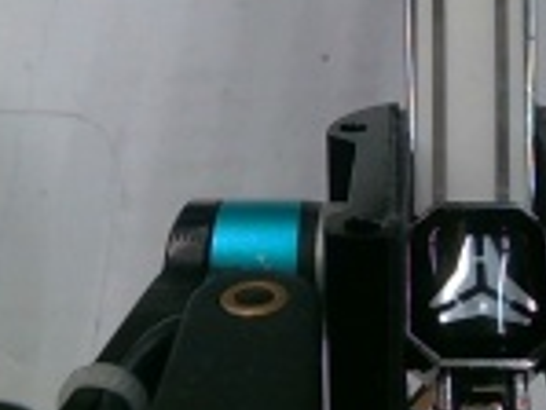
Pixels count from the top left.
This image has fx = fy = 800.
In three-dimensional space, how far apart are the spot at pixel (67, 170) and the spot at pixel (327, 89)?
A. 0.157 m
B. 0.090 m
C. 0.051 m
B

The spot at pixel (525, 173) and the spot at pixel (67, 170): which is further from the camera?
A. the spot at pixel (67, 170)
B. the spot at pixel (525, 173)
A

what depth is the spot at pixel (71, 78) at
A. 0.286 m
B. 0.156 m
A

How far back is the spot at pixel (188, 56) relative to the spot at pixel (364, 283), as seen by the camera?
A. 0.341 m
B. 0.202 m
B

i need the depth for the spot at pixel (280, 23)
A. 0.275 m
B. 0.595 m
A

